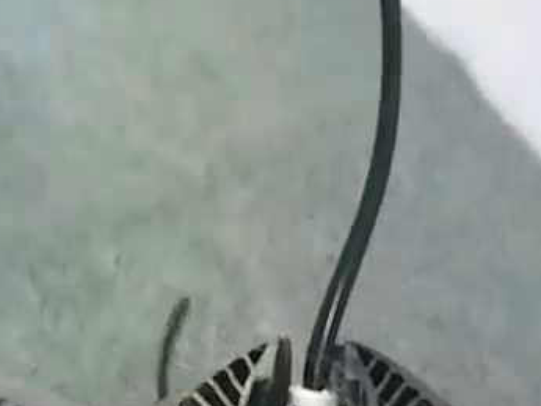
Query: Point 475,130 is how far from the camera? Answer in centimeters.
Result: About 52.3 cm.
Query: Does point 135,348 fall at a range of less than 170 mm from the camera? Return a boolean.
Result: False
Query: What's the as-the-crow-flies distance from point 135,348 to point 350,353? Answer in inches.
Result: Somewhere around 10.8 in.
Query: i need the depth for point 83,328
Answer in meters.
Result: About 0.376 m.
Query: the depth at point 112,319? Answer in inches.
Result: It's roughly 15.0 in from the lens.
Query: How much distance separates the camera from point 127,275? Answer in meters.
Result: Looks like 0.397 m.
